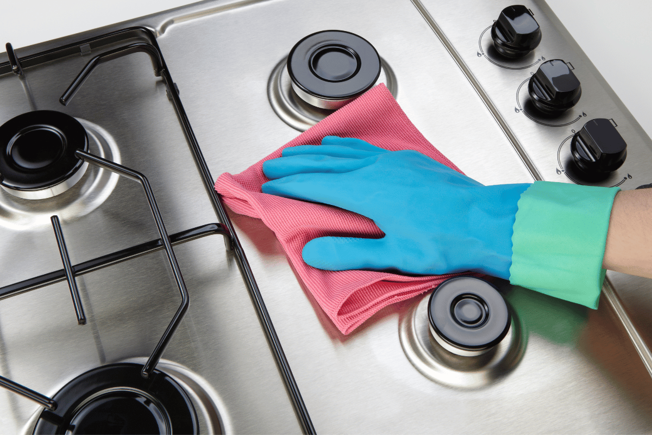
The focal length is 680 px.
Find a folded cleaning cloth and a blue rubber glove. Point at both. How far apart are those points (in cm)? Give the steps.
Folded cleaning cloth: pixel (334, 220), depth ≈ 53.2 cm
Blue rubber glove: pixel (399, 209), depth ≈ 53.8 cm
Difference across the image ≈ 5.2 cm
Depth difference = 53.8 - 53.2 = 0.6 cm
Straight-line distance = √(difference across the image² + depth difference²) = √(5.2² + 0.6²) = 5.2 cm
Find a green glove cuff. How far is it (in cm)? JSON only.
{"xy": [561, 240], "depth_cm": 51.3}
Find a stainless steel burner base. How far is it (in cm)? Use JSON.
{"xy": [300, 107], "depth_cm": 60.4}
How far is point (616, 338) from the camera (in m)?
0.52
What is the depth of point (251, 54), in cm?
63.0
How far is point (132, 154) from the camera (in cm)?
57.7
